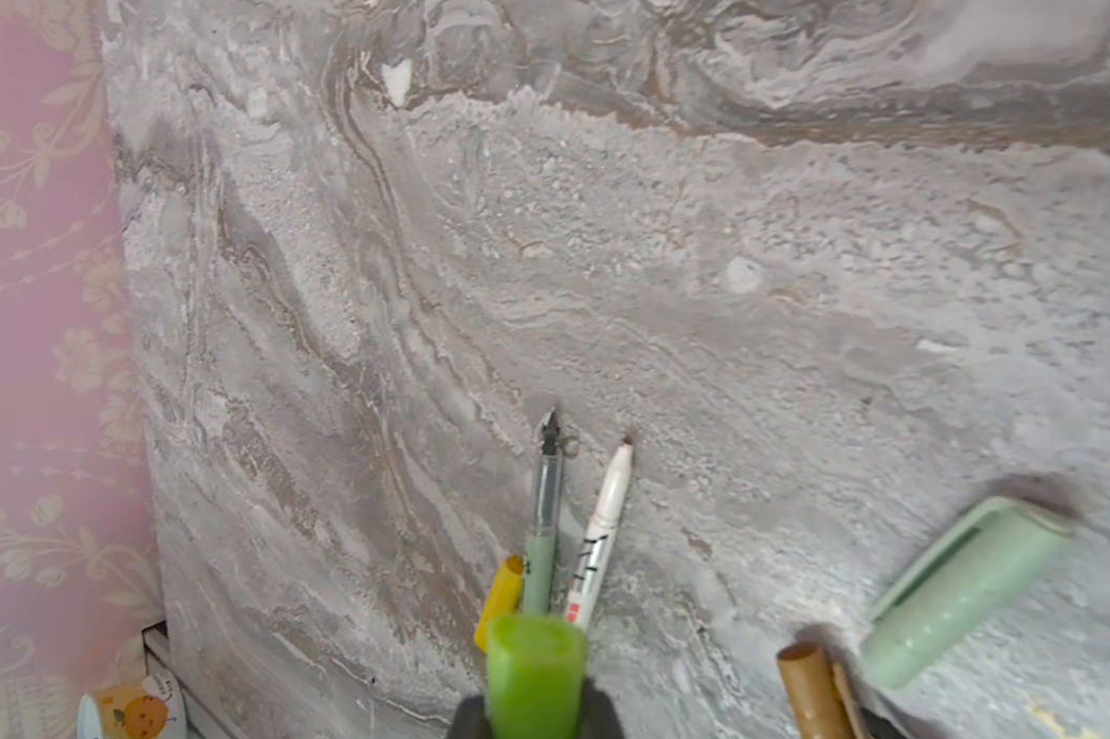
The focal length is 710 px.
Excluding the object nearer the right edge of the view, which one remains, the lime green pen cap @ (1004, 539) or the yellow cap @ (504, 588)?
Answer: The yellow cap.
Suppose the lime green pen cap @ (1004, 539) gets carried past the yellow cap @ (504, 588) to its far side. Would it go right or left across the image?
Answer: Left.
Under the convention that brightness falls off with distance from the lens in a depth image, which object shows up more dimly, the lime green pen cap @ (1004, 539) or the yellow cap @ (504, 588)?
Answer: The yellow cap.
